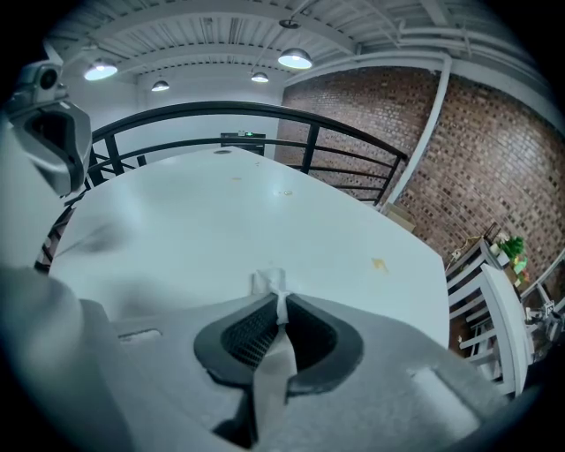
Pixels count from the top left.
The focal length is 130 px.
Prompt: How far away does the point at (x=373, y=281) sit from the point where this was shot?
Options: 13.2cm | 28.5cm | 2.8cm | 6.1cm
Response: 13.2cm

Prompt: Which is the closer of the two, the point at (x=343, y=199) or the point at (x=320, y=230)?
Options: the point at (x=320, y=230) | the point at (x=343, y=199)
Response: the point at (x=320, y=230)

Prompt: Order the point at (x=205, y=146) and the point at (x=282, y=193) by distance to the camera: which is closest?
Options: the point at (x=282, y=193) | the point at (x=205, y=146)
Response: the point at (x=282, y=193)

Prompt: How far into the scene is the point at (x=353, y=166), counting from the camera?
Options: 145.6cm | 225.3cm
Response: 225.3cm

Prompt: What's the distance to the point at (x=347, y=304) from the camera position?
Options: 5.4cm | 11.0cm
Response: 11.0cm

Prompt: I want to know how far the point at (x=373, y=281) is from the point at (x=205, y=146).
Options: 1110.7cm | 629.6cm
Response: 629.6cm

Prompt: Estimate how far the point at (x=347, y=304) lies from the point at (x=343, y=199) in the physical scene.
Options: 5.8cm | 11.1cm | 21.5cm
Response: 21.5cm

